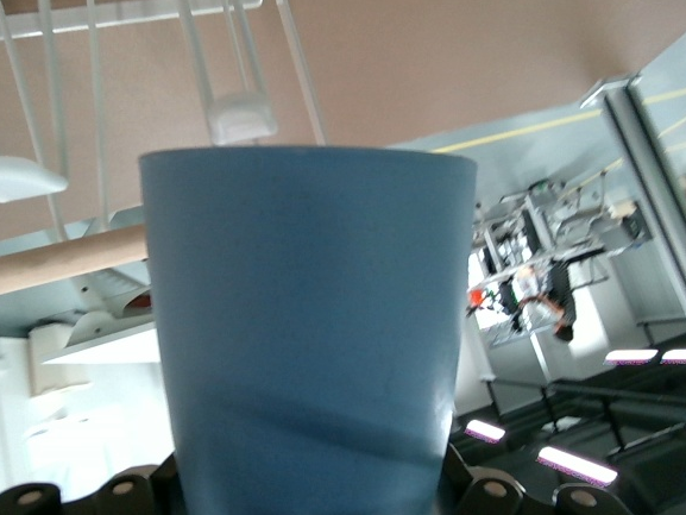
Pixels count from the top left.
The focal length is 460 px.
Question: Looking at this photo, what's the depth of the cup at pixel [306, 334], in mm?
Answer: 80

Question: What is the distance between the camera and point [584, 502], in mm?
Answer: 100

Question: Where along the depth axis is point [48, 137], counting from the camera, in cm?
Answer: 37

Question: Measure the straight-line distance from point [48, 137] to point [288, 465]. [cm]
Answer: 38

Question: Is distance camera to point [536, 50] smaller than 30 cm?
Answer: No.

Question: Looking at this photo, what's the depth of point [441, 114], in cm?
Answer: 55

